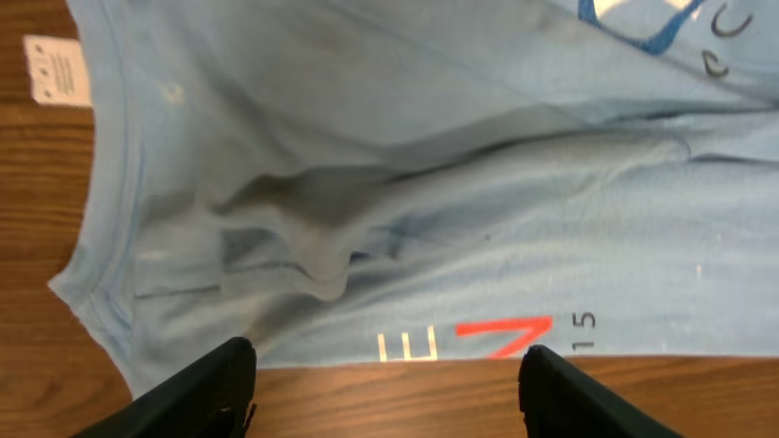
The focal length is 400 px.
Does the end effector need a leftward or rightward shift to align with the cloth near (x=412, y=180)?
right

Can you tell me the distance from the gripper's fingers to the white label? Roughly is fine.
7 in

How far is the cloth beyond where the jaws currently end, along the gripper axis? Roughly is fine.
4 in

